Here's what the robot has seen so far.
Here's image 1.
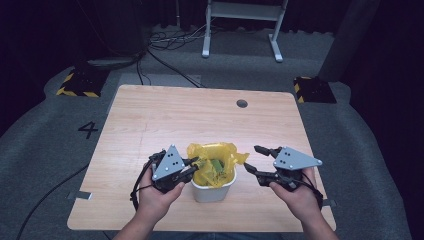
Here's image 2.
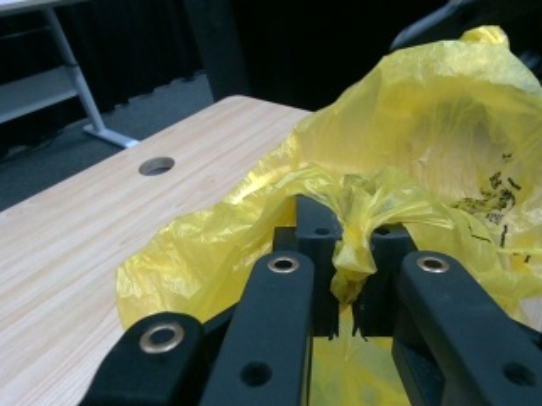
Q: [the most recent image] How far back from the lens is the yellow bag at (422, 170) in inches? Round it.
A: 6 inches
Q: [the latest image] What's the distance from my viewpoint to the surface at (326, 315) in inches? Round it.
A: 3 inches
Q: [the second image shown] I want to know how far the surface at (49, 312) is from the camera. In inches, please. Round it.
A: 14 inches
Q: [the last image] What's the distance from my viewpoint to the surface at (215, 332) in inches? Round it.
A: 3 inches
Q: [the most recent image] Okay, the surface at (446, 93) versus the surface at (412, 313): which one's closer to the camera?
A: the surface at (412, 313)
